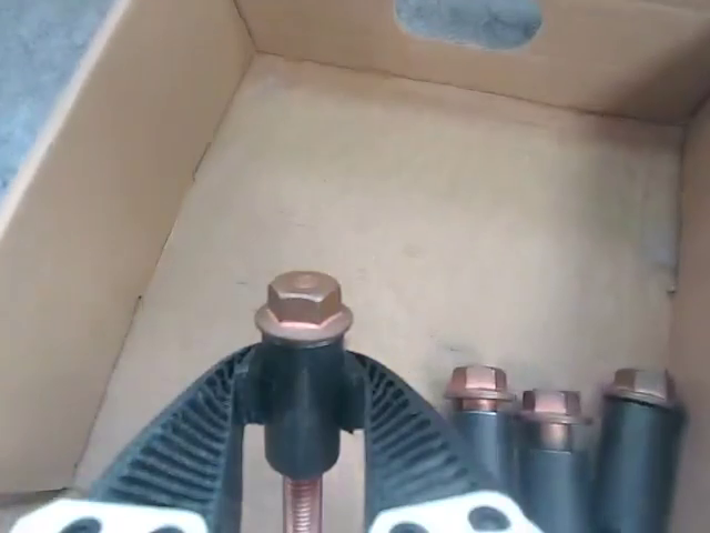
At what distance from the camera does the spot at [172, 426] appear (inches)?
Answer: ~3.7 in
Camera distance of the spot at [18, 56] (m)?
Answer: ~0.261 m
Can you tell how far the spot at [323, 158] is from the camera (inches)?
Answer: ~8.6 in
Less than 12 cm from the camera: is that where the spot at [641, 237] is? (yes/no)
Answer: no
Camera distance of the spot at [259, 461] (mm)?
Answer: ~177 mm
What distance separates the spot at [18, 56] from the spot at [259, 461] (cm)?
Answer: ~24.5 cm
